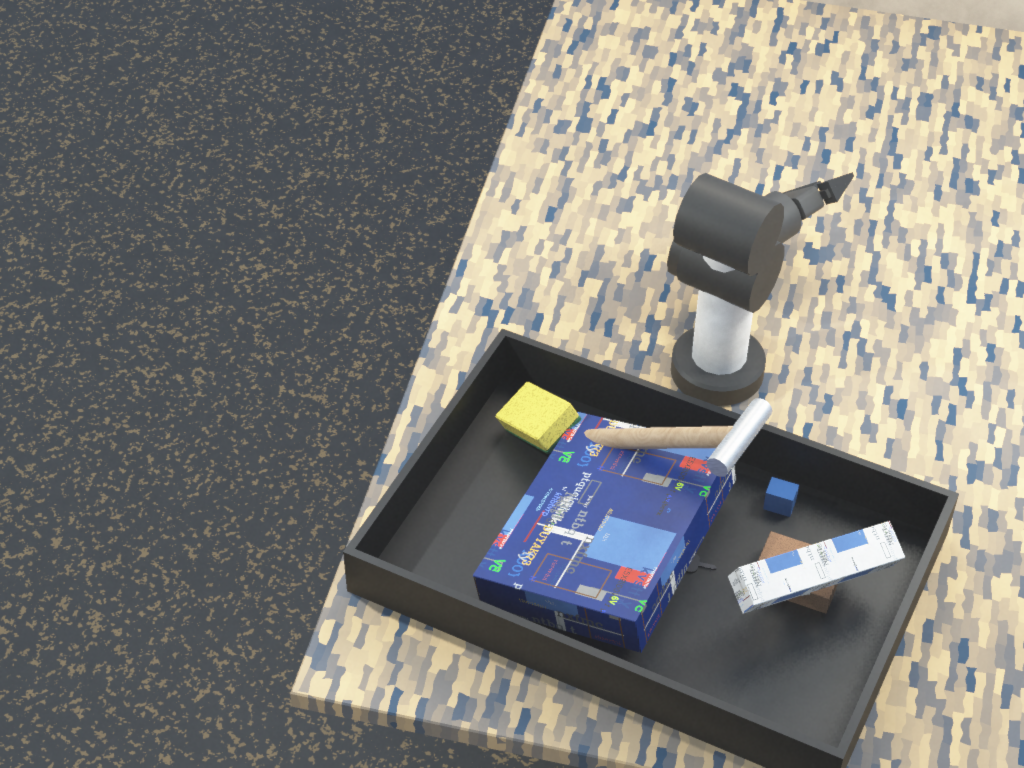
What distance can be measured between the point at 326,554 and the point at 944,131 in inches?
51.10

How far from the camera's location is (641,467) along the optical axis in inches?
86.10

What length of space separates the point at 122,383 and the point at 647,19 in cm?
128.8

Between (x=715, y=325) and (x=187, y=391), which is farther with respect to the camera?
(x=187, y=391)

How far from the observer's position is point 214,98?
414.6 cm

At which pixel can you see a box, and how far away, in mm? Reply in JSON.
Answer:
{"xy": [603, 536], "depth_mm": 2116}

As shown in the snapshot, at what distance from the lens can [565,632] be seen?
6.942 ft

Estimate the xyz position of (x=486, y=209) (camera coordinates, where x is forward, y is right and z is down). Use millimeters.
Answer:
(2611, -36, -246)

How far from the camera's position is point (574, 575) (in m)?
2.079

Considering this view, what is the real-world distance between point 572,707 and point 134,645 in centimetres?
130.3

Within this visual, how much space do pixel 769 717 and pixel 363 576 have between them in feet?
1.587

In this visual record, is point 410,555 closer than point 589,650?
No

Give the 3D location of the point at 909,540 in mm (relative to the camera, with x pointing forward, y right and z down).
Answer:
(2209, 475, 187)

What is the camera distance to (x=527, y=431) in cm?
225.0

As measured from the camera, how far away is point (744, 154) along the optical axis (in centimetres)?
269.5

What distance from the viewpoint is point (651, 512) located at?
2.131 m

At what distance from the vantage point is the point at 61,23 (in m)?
4.334

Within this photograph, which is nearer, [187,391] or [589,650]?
[589,650]
